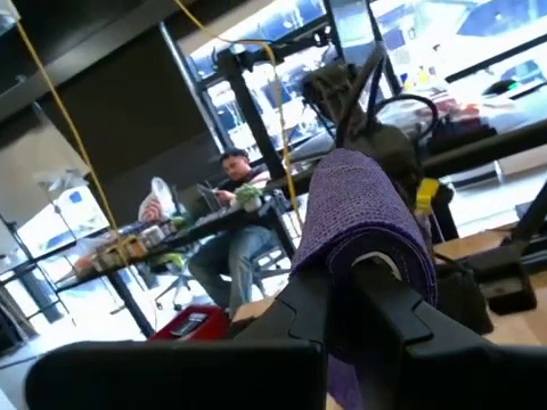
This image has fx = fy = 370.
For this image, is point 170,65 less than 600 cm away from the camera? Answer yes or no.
Yes

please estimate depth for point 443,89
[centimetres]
98.6 cm, roughly.

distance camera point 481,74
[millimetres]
About 2960 mm.

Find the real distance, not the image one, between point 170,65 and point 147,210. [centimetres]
Straight line: 130.5 cm.

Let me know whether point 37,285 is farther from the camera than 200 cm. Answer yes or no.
Yes

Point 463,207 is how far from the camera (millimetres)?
Maybe 2629 mm.

